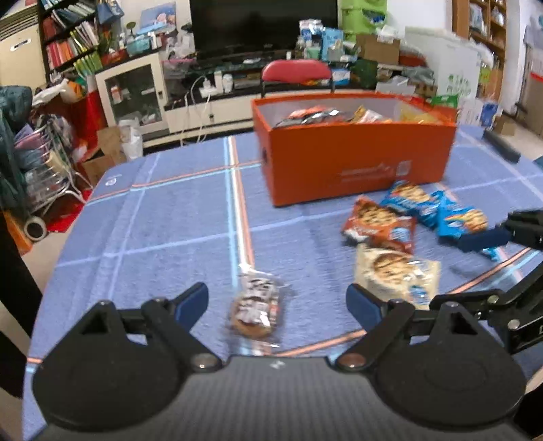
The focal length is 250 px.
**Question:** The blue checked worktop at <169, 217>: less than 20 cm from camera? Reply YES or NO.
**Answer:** NO

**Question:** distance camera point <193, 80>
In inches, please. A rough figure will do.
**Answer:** 53 in

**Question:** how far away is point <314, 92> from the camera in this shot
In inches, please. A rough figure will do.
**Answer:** 56 in

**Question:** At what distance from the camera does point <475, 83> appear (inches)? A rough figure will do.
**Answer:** 57 in

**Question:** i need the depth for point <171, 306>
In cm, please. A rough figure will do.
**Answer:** 10 cm

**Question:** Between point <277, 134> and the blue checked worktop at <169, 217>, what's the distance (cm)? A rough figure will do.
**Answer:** 18 cm

